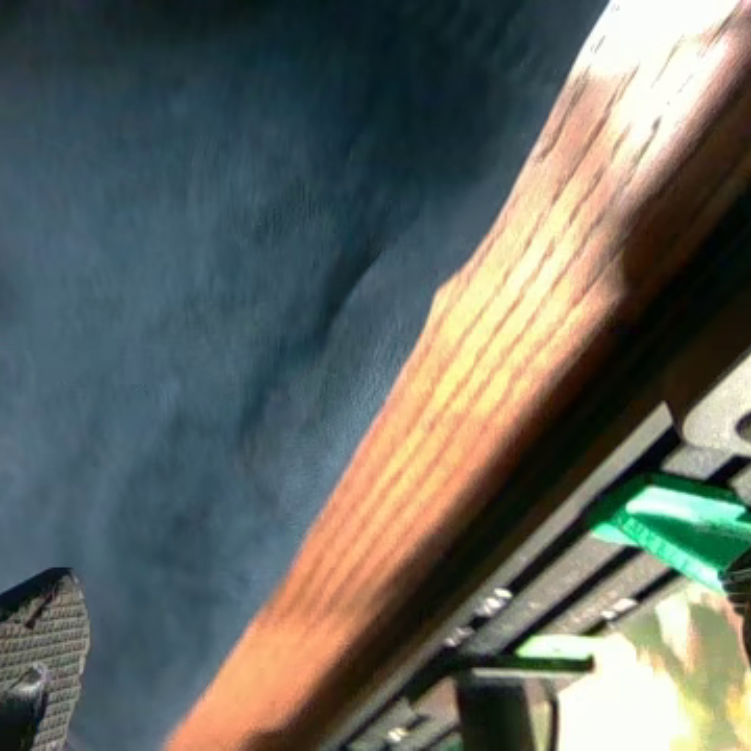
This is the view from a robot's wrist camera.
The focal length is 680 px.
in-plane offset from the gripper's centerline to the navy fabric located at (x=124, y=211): Left by 4 cm / up by 5 cm
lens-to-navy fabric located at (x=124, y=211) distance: 10 cm
